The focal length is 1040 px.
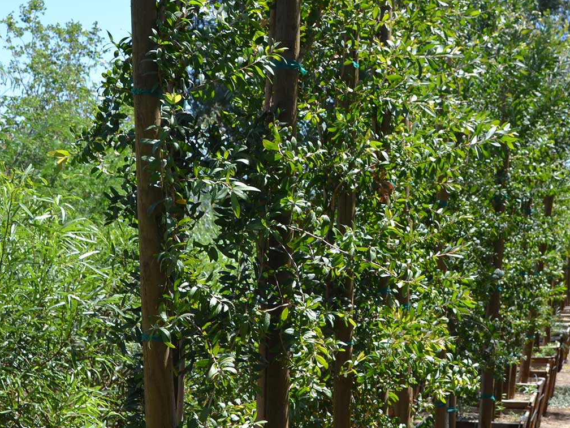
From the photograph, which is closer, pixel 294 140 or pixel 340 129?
pixel 294 140

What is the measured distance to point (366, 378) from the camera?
4.12m

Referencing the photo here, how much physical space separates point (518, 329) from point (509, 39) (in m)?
2.65

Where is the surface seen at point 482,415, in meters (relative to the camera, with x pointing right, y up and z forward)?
(1.57, -1.60, 8.13)

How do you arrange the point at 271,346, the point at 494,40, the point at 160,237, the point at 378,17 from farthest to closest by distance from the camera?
the point at 494,40
the point at 378,17
the point at 271,346
the point at 160,237

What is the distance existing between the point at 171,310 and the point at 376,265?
1.22 meters

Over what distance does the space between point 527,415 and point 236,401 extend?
22.6 ft

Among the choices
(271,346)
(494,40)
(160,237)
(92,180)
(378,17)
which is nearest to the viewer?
(160,237)

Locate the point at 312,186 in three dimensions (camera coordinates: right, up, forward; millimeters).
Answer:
(100, 99, 3757)

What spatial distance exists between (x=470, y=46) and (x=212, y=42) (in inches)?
96.4

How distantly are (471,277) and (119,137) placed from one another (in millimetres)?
3085

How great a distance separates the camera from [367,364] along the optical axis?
4113 millimetres

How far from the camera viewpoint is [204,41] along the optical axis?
2.71 meters

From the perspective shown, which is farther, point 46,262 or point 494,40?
point 494,40

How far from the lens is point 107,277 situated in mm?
4870

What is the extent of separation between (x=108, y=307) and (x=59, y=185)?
6.08 meters

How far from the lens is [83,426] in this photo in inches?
173

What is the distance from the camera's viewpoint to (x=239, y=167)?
9.80 ft

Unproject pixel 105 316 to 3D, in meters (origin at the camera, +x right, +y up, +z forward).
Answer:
(-0.77, -0.44, 4.54)

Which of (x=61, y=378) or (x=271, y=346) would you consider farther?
(x=61, y=378)

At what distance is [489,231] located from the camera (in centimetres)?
708

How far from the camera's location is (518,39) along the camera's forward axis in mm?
7798

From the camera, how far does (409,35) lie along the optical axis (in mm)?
4267
